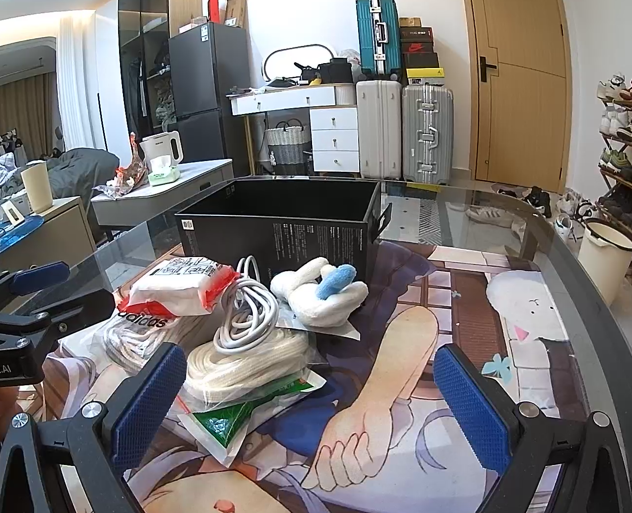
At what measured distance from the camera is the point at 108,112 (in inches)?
97.21

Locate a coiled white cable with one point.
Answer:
[246,316]

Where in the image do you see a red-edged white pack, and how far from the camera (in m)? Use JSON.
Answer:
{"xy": [178, 286], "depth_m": 0.157}

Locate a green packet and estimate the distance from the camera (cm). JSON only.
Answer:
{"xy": [237, 418], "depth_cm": 13.8}

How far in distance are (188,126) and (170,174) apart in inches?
57.13

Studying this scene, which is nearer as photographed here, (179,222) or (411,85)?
(179,222)

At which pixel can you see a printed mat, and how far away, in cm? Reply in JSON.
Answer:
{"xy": [394, 363], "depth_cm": 18.8}

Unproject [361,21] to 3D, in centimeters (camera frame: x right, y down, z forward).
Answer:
(31.3, -157.7, 154.3)

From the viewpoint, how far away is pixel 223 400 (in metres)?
0.135

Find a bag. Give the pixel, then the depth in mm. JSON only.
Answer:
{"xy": [243, 363], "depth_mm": 145}

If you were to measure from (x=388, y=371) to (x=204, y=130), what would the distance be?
253.6cm

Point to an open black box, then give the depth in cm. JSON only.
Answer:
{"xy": [281, 226], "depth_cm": 23.2}

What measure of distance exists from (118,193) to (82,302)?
1.310 m

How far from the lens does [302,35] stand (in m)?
2.024

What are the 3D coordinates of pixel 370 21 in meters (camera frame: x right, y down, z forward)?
(0.370, -1.567, 1.525)

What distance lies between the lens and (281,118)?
2.381 m

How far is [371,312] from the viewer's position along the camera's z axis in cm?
23.8

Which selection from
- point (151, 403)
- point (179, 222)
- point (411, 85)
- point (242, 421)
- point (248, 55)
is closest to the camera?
point (151, 403)

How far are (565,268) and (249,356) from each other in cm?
36.3

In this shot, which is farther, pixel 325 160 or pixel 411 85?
pixel 325 160

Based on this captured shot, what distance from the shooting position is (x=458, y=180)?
2176 millimetres

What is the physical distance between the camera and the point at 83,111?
2405mm

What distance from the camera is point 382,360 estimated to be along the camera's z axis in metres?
0.192
